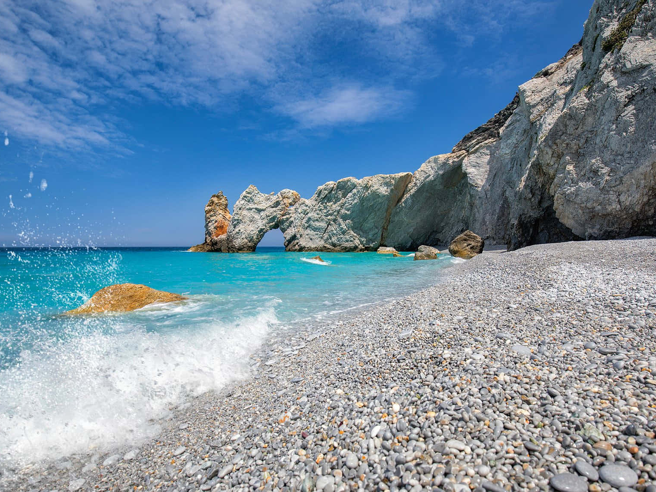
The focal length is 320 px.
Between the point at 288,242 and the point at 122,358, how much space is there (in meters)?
58.3

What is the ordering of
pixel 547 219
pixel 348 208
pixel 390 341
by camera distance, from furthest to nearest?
1. pixel 348 208
2. pixel 547 219
3. pixel 390 341

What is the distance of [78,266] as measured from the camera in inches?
1268

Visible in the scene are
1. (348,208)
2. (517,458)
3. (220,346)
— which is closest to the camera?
(517,458)

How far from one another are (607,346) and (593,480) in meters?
2.60

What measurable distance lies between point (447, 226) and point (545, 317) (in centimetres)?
4711

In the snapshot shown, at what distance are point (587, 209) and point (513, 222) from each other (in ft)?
27.8

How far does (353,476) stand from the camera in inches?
107

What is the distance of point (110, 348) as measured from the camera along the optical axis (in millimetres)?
6800

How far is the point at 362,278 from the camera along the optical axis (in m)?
17.3

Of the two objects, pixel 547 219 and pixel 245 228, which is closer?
pixel 547 219

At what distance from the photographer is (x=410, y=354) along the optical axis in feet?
15.9

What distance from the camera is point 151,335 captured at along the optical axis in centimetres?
751

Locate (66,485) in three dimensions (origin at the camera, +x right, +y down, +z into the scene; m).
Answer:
(-2.83, 2.60, 3.48)

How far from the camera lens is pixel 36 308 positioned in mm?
11015

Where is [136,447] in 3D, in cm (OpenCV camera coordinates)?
(-240, 253, 403)

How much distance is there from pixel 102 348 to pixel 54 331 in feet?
8.42

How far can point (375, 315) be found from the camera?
8.04 meters

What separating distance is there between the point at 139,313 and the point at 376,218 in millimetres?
46693

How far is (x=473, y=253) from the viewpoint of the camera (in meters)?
29.0

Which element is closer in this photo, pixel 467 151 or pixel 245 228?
pixel 467 151

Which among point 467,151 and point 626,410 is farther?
point 467,151

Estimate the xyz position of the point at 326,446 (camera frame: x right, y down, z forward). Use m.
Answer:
(-0.01, 2.00, 3.21)
